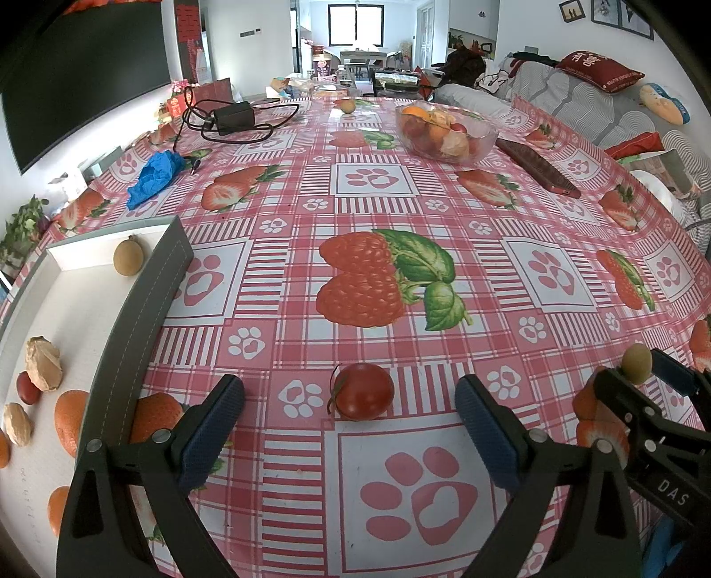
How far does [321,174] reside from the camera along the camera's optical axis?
238 mm

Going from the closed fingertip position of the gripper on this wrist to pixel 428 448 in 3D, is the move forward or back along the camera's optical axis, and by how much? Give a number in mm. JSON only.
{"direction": "back", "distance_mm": 32}

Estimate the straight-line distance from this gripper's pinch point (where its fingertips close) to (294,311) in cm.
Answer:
4.3

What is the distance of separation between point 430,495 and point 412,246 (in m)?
0.143

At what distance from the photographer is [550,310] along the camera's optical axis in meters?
0.140

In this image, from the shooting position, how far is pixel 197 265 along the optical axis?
16.5cm

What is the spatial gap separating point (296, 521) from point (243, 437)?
0.139 ft

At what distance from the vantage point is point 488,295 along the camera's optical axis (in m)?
0.148

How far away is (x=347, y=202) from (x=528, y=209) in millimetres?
178

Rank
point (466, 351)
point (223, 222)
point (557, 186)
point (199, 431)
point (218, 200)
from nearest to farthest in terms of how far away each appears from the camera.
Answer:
point (199, 431), point (466, 351), point (223, 222), point (218, 200), point (557, 186)

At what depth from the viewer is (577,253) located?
179 mm

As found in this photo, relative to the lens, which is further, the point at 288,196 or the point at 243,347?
the point at 288,196

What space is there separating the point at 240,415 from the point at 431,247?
0.150 meters

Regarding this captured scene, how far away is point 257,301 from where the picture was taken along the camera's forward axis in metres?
0.145

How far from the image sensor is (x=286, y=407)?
11.0 centimetres

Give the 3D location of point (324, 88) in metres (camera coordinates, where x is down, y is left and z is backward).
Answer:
(-0.760, 0.085, -0.743)

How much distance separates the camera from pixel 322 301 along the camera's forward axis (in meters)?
0.145

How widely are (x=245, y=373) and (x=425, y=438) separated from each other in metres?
0.086

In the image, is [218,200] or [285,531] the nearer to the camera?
[285,531]

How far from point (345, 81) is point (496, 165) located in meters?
0.937

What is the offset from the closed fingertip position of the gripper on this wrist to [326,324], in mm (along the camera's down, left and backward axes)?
(-24, 11, -6)

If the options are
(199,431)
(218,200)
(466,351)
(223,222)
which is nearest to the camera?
(199,431)

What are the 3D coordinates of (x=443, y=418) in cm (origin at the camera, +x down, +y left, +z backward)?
(5.0, -4.1, -10.6)

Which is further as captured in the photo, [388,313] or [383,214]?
[383,214]

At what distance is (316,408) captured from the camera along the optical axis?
11.0cm

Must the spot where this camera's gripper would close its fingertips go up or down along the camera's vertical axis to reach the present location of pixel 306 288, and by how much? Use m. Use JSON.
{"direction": "up", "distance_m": 0.043}

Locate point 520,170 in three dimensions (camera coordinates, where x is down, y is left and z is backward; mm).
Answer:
(-176, -229, -279)
